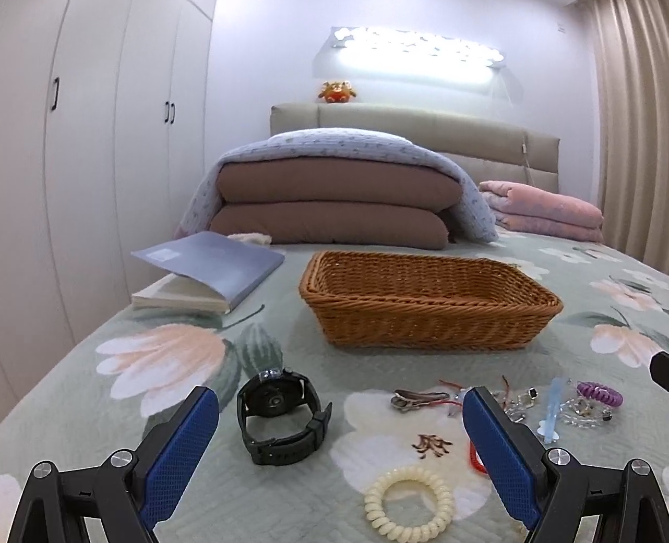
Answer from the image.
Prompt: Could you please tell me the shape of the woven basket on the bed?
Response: Roughly rectangular

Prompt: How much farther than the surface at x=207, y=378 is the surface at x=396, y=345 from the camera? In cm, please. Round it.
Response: ~5 centimetres

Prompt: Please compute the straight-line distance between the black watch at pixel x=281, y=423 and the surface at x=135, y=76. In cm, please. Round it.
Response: ~164 centimetres

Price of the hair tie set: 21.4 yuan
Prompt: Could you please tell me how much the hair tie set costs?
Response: 21.4 yuan

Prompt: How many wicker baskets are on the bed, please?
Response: One

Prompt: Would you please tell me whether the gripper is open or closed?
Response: The gripper is open.

